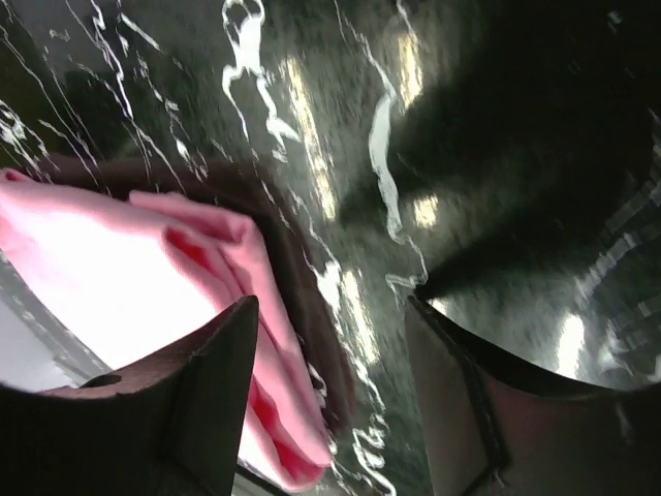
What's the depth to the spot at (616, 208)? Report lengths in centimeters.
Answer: I'd estimate 9.7 centimeters.
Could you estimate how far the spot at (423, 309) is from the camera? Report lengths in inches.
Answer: 5.0 inches, roughly.
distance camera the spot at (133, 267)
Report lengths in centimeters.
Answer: Somewhere near 20.1 centimeters.
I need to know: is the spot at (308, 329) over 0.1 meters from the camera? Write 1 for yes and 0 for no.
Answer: 1
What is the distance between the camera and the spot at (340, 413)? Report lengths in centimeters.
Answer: 25.0 centimeters, roughly.
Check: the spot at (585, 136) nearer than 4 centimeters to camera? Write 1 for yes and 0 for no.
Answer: 0
